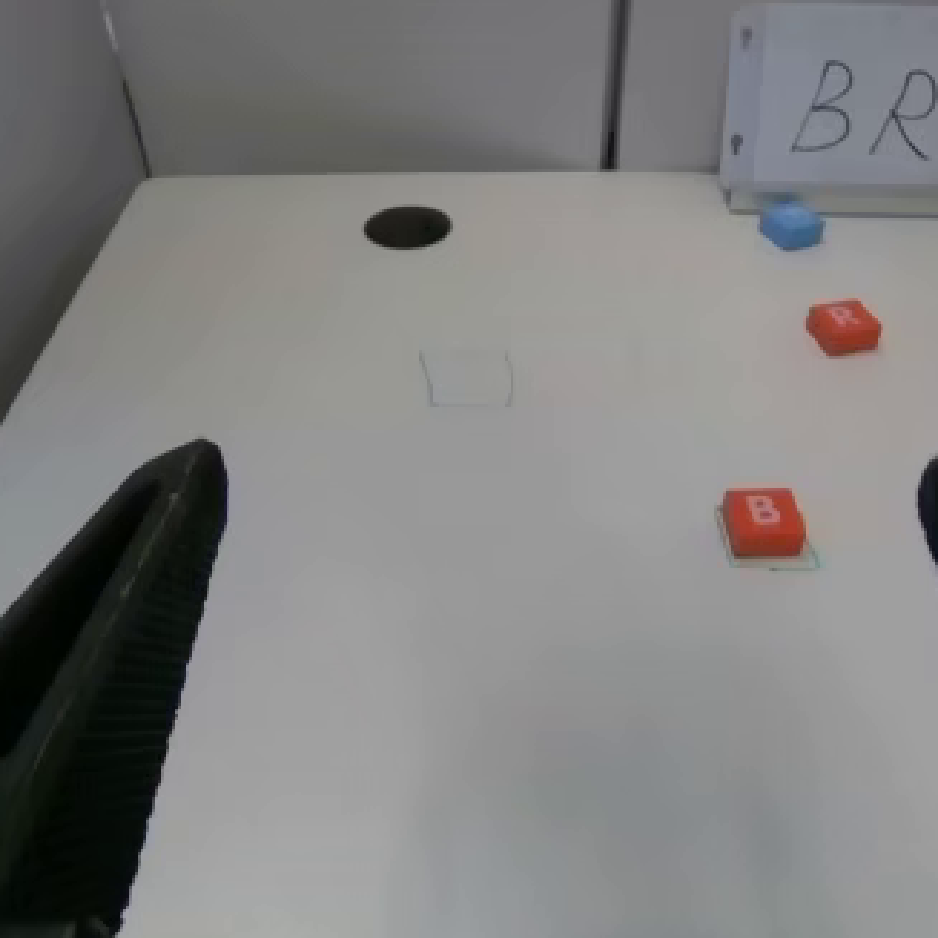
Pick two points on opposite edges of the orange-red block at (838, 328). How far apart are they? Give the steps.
True span ≈ 3.8 cm
Edges: (807, 328), (879, 328)
Apparent span = 879 − 807 = 72 px
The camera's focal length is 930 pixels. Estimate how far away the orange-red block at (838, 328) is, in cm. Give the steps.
Depth = focal length × true span / apparent span = 930 × 3.8 / 72 = 49.1 cm
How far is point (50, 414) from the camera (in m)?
0.485
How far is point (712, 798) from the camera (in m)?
0.330
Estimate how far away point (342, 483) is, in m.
0.447
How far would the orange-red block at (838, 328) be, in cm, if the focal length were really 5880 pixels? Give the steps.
Depth = focal length × true span / apparent span = 5880 × 3.8 / 72 = 310.3 cm
